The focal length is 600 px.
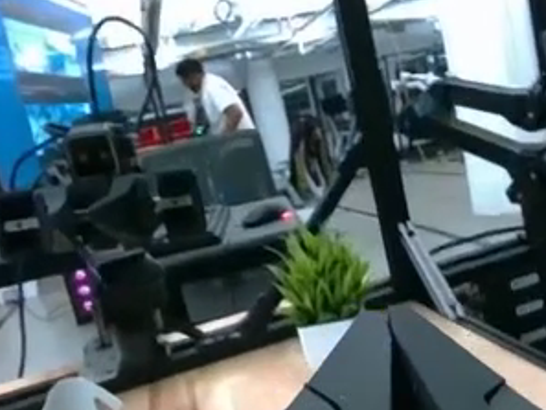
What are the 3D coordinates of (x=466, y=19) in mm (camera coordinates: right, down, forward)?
(1280, -1225, 3879)

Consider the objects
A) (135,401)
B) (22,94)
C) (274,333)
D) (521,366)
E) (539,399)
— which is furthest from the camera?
(22,94)

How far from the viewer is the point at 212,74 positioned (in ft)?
15.404

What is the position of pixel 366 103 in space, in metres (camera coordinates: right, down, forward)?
(0.124, -0.132, 0.778)

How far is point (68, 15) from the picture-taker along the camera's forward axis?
1.512 metres

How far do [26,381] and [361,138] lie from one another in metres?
0.563

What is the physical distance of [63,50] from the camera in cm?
144.9

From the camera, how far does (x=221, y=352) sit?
2.522 ft

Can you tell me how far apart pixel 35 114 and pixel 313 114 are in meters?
3.620

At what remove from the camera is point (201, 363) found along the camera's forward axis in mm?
762

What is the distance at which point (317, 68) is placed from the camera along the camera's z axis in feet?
15.613

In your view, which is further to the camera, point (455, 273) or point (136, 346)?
point (455, 273)

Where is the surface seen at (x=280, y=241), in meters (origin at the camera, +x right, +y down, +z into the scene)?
(0.019, 0.079, 1.272)

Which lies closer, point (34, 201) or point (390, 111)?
point (34, 201)

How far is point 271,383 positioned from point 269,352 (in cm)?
9.7

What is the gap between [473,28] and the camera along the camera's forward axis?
387.6cm

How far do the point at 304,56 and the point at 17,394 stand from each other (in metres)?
4.252

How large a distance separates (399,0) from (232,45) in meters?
1.326

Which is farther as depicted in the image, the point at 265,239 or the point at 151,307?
the point at 265,239

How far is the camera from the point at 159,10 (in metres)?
4.641

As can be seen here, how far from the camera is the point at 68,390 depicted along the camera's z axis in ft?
1.896

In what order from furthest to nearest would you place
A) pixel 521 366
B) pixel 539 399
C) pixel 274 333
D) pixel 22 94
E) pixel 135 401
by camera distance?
pixel 22 94 > pixel 274 333 > pixel 135 401 > pixel 521 366 > pixel 539 399

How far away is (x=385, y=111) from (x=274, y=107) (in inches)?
159.55
